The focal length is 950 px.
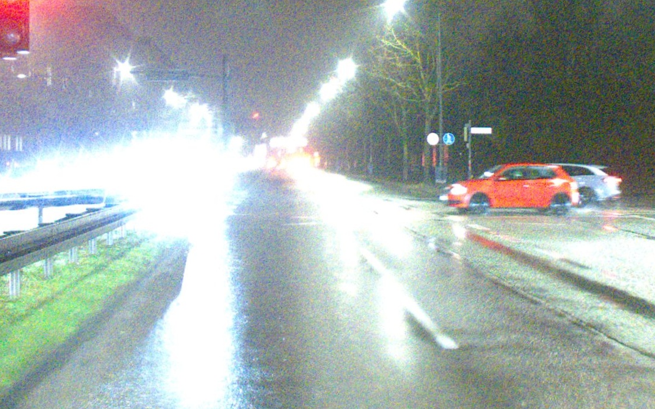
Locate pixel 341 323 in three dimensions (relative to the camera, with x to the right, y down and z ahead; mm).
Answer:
(135, 1128, 9585)

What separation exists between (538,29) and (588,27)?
3.61 m

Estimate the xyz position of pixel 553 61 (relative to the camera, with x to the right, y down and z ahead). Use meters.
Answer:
(16.13, -9.80, 68.22)

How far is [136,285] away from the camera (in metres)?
11.0

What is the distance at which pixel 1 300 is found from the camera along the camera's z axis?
9.30 metres

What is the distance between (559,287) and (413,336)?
421 cm

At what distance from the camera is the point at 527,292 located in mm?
11842

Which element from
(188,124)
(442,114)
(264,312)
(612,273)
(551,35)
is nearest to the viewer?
(264,312)

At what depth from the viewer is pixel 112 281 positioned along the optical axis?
10.9 meters

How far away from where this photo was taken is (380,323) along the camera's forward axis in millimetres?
9590

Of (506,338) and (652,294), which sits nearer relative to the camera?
(506,338)

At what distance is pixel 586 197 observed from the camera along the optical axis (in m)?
28.3

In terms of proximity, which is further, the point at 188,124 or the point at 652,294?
the point at 188,124

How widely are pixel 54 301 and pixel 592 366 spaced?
4.99m

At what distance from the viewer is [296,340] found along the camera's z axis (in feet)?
28.2

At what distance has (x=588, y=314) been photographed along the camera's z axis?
10258mm

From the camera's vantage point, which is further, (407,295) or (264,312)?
(407,295)

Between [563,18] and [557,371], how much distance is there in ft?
217

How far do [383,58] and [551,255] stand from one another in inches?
1640

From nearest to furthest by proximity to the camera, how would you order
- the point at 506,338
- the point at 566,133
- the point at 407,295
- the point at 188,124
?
the point at 506,338
the point at 407,295
the point at 188,124
the point at 566,133

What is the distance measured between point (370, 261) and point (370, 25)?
148ft

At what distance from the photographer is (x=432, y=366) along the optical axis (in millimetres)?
7559

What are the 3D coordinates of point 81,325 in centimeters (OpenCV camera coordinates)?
(-213, 100, 823)
